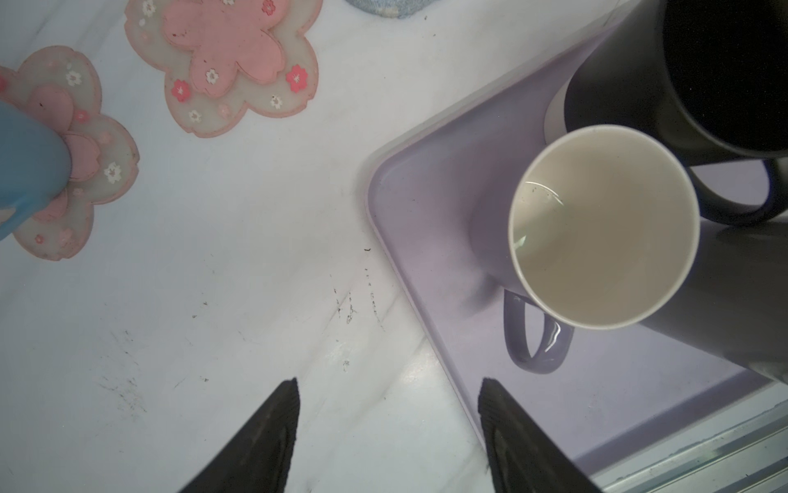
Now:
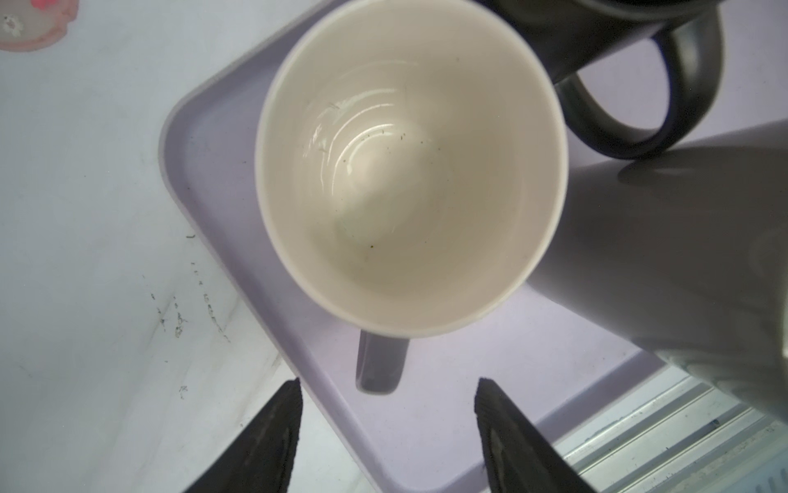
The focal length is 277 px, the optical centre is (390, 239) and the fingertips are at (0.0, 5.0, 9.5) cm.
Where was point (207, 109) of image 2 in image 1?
[394, 161]
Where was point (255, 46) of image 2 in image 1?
[432, 120]
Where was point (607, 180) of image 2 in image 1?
[708, 237]
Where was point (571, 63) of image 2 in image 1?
[689, 163]
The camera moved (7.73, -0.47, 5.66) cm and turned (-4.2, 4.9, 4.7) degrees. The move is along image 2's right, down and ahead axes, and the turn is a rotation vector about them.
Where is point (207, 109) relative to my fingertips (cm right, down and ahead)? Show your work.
Match in image 1: (394, 161)
Lens distortion: small
Without the rotation = (394, 161) rotated by (4.2, -4.9, -4.7) degrees = (363, 139)
Shift in x = 363 - 207 = 156 px
Pixels from centre = 363 - 390 = -27 px
Depth = (focal length * move right - pixels from centre * move ahead) / shift = (277 * 7.73 - (-27) * 5.66) / 156 = (2141.21 - (-152.82)) / 156 = 2294.03 / 156 = 14.7 cm
Right of the camera ≈ -9.7 cm
Down from the camera ≈ -6.5 cm
Offset = (right, down, depth) - fingertips = (-9.7, -6.5, 14.7) - (0.0, 5.0, 9.5) = (-9.7, -11.5, 5.2) cm
Between the fingers? no
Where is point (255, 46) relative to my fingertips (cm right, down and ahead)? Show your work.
Match in image 1: (432, 120)
Lens distortion: small
Without the rotation = (432, 120) rotated by (4.2, -4.9, -4.7) degrees = (398, 94)
Shift in x = 398 - 255 = 143 px
Pixels from centre = 398 - 390 = 8 px
Depth = (focal length * move right - pixels from centre * move ahead) / shift = (277 * 7.73 - 8 * 5.66) / 143 = (2141.21 - 45.28) / 143 = 2095.93 / 143 = 14.7 cm
Right of the camera ≈ -7.1 cm
Down from the camera ≈ -9.6 cm
Offset = (right, down, depth) - fingertips = (-7.1, -9.6, 14.7) - (0.0, 5.0, 9.5) = (-7.1, -14.6, 5.2) cm
Between the fingers? no
